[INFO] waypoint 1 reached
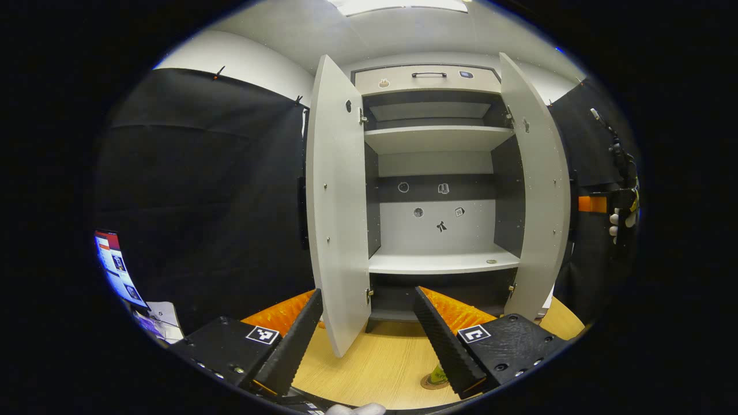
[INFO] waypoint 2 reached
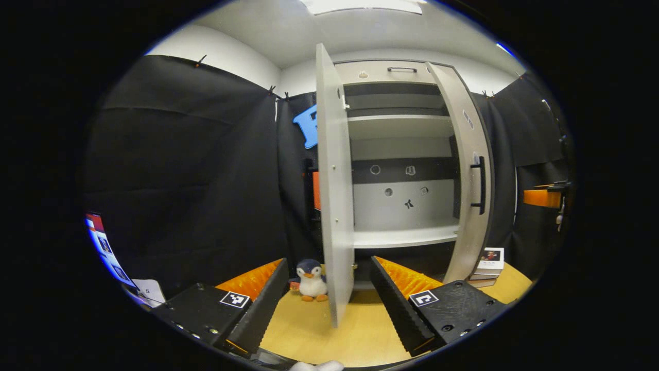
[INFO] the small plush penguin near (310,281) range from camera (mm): 613
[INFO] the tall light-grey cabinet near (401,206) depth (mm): 698
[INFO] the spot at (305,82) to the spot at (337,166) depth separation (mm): 1268
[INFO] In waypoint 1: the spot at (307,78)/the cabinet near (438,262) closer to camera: cabinet near (438,262)
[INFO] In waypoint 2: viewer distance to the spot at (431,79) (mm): 380
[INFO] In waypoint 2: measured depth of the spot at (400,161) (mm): 691
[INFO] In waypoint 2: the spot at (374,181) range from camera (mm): 725
